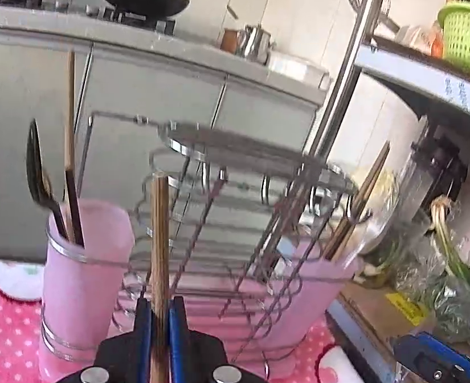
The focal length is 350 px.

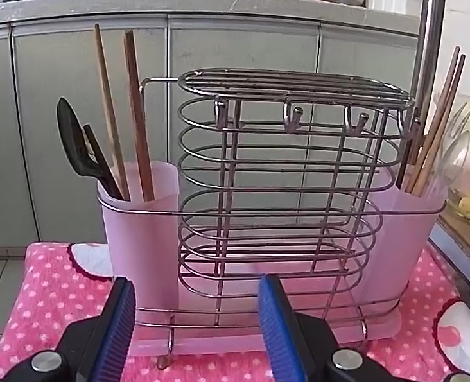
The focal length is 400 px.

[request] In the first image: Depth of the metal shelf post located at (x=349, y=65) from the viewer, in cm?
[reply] Approximately 60.7 cm.
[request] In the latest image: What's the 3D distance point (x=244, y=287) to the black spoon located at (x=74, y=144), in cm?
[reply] Straight line: 21.8 cm.
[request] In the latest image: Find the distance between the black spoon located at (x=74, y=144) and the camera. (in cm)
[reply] It's roughly 22.0 cm from the lens.
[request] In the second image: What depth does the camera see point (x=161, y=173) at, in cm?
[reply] About 29.0 cm from the camera.
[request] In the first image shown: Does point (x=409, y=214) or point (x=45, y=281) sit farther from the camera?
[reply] That would be point (x=409, y=214).
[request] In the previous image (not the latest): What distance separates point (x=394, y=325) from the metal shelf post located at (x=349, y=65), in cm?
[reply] Around 45.7 cm.
